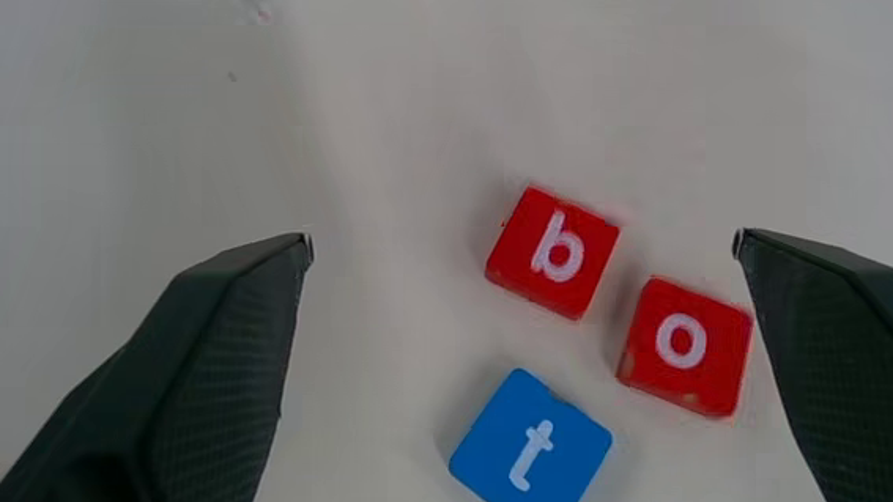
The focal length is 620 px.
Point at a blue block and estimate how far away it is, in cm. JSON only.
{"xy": [529, 457], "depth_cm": 16.2}
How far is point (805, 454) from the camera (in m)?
0.083
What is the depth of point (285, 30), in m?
0.237
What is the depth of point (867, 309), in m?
0.070
